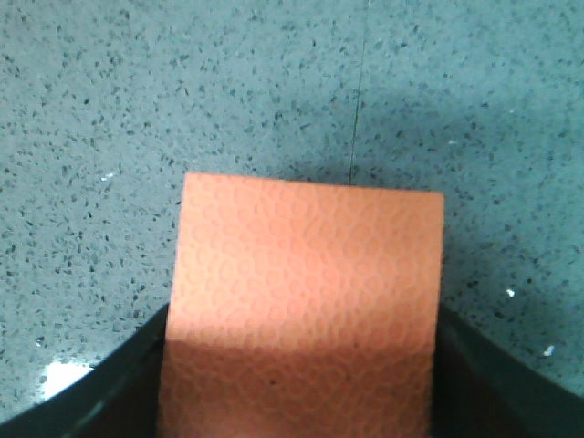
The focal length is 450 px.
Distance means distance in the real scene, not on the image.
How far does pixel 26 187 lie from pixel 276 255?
136 millimetres

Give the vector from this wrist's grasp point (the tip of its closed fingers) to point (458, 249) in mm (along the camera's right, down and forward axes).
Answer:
(62, -16, 56)

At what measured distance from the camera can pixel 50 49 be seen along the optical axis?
0.187 metres

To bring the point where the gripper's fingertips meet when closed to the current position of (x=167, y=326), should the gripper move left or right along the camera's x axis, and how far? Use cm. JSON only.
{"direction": "left", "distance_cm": 2.7}

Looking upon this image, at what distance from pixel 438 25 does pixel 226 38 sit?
0.288ft

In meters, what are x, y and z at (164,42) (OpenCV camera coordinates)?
(-0.052, -0.069, 0.187)

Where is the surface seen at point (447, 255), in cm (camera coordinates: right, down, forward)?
(6.1, 1.8, 17.2)

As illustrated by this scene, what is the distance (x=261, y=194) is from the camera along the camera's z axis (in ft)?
0.298

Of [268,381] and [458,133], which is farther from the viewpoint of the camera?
[458,133]

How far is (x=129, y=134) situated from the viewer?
0.182 meters

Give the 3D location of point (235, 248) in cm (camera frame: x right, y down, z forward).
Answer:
(-1.1, 0.8, 8.9)

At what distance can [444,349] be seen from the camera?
0.282 feet

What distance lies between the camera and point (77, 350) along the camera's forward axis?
169 mm

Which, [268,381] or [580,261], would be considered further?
[580,261]

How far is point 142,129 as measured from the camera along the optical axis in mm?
182

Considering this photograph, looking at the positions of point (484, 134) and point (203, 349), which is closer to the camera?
point (203, 349)

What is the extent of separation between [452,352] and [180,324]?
0.052 m

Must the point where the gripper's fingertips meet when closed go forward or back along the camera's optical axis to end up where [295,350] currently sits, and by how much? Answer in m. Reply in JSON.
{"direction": "back", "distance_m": 0.030}

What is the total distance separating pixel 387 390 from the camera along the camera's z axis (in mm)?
86

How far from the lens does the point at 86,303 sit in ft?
0.563

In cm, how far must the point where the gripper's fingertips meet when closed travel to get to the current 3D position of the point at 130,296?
8.4

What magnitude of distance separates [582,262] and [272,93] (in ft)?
0.447

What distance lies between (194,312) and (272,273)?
0.055ft

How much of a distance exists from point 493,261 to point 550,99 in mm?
70

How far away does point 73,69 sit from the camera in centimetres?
18.6
